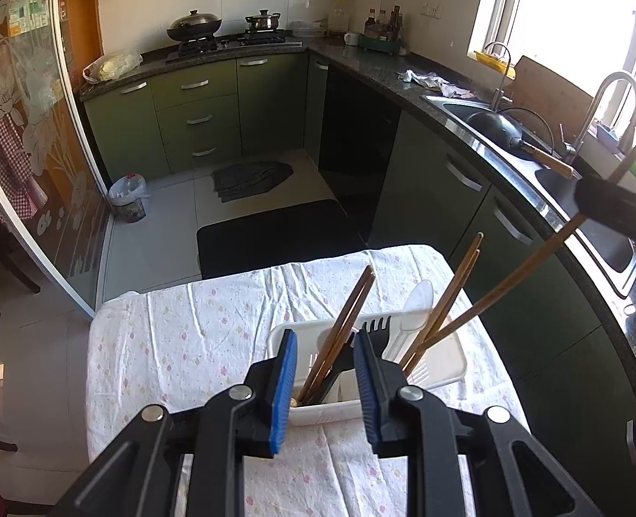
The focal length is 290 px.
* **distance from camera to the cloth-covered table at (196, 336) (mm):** 352
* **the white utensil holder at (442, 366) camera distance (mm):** 194
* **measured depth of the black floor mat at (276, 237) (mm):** 1430
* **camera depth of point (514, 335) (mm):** 583
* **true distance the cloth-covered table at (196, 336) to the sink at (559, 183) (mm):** 1030
